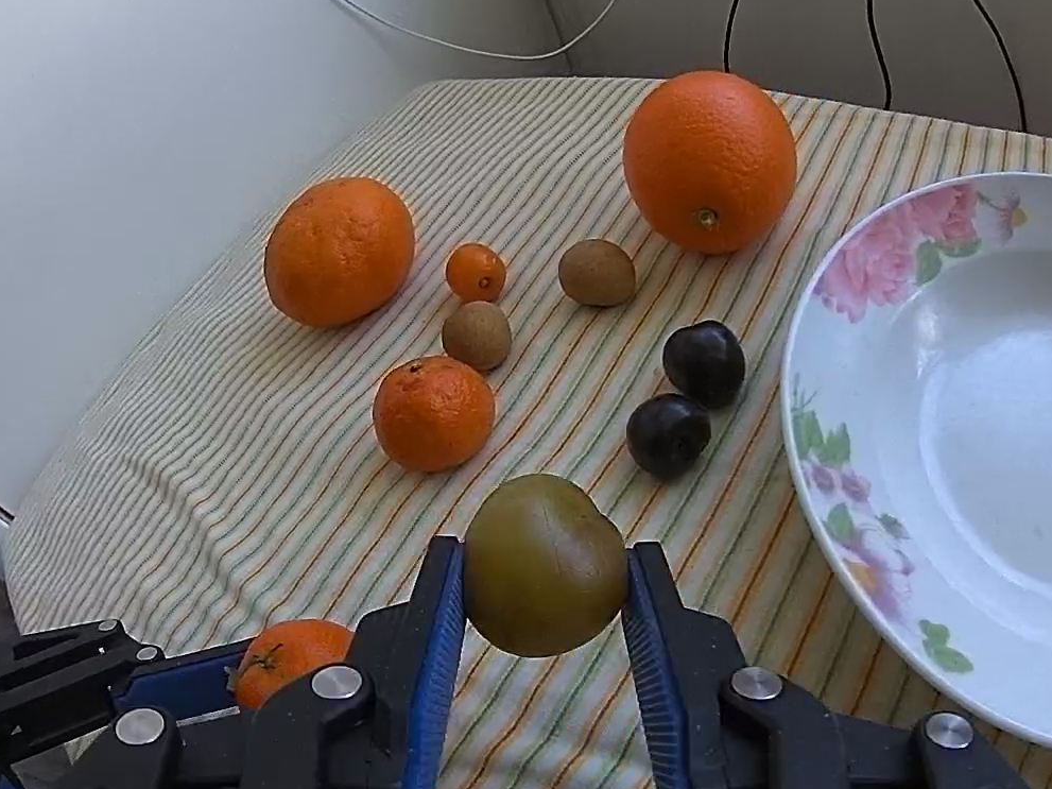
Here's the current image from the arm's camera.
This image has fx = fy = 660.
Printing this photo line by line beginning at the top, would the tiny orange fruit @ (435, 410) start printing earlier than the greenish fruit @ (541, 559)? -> yes
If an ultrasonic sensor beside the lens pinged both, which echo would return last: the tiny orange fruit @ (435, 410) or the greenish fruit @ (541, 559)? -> the tiny orange fruit
